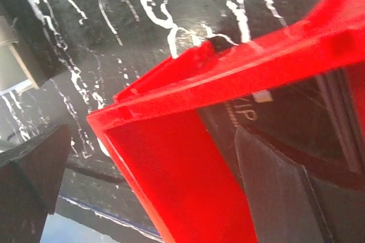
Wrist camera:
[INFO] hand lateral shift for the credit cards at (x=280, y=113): 66 mm right
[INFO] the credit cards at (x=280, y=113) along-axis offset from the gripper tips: 11 mm
